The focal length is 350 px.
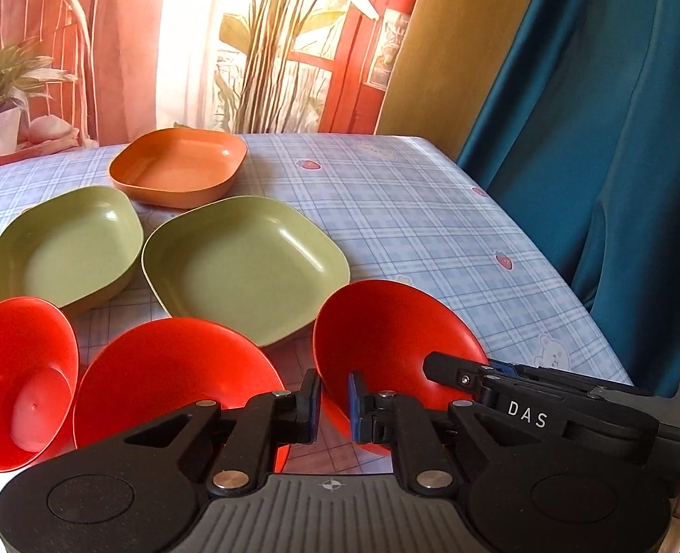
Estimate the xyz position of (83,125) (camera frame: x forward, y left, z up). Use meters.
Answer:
(0.423, 0.429, 0.263)

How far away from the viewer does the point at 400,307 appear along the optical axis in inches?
8.66

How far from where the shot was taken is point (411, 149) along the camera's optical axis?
561mm

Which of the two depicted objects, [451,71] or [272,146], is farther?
[451,71]

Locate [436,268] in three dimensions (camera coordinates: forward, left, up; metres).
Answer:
(0.349, -0.099, 0.009)

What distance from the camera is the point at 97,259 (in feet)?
0.807

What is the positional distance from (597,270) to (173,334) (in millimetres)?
484

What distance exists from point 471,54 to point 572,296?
530mm

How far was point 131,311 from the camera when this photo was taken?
22.9 cm

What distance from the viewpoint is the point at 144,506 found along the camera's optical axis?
0.044 meters

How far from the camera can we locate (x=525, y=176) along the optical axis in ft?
1.572

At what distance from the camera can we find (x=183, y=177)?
0.355 meters

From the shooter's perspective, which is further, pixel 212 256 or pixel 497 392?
pixel 212 256

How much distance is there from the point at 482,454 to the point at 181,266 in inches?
10.13

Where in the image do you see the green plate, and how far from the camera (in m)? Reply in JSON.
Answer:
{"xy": [247, 265], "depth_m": 0.284}

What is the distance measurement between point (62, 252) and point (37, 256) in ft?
0.098

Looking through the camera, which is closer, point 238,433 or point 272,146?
point 238,433

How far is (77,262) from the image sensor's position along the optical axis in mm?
239
